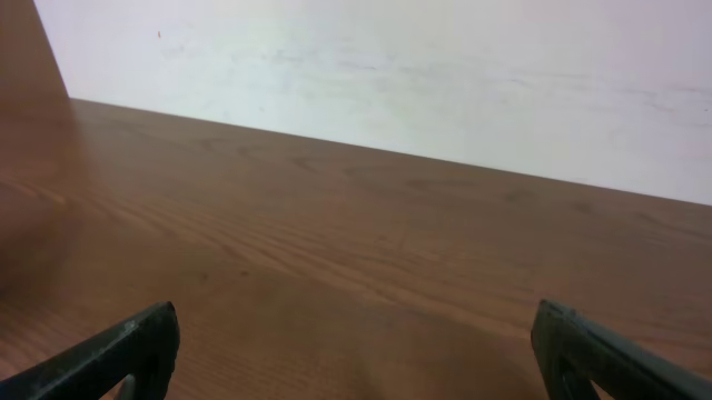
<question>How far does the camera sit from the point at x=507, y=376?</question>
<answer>269mm.</answer>
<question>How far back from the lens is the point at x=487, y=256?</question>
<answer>391mm.</answer>
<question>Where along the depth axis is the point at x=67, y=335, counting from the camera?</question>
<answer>290mm.</answer>
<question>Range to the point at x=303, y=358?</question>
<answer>278mm.</answer>
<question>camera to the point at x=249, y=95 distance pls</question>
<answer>687mm.</answer>
